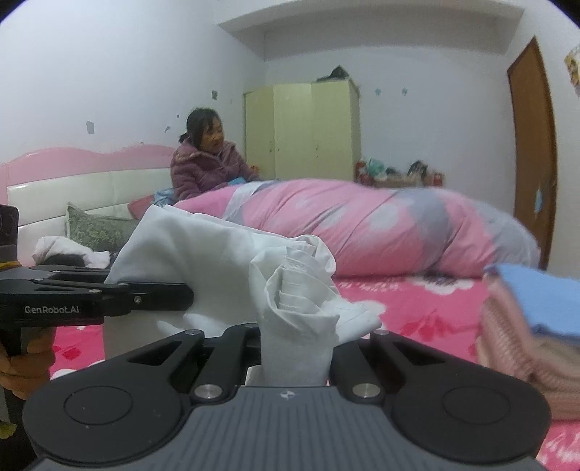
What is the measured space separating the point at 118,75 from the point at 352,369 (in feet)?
6.194

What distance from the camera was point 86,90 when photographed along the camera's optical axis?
102.0 centimetres

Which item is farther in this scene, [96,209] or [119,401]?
[96,209]

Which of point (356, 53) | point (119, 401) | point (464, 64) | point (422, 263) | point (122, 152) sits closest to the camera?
point (119, 401)

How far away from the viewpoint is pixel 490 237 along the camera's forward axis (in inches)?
25.68

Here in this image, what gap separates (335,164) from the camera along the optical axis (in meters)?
2.087

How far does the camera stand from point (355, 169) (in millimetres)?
2345

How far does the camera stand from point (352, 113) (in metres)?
1.986

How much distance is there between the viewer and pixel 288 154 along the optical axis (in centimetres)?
222.9

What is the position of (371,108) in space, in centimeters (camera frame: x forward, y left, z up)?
(228.9, -83.8, 138.6)

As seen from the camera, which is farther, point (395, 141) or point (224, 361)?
point (395, 141)

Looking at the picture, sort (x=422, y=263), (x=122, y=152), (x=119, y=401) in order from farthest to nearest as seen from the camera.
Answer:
(x=122, y=152) → (x=422, y=263) → (x=119, y=401)

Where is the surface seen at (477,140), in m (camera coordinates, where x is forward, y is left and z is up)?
(1.883, -1.766, 1.023)

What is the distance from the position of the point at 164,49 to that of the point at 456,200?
204.2cm

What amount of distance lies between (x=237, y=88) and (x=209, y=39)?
589mm

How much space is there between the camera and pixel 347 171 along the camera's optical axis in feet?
6.794

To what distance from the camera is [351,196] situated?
825 millimetres

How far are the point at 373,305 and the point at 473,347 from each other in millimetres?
267

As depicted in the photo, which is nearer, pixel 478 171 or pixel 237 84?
pixel 478 171

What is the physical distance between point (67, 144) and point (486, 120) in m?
3.161

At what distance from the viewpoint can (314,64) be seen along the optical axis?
240.0 cm

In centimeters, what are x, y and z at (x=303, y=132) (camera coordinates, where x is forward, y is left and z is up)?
(212.6, -16.1, 100.2)

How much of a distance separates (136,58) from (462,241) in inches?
79.66
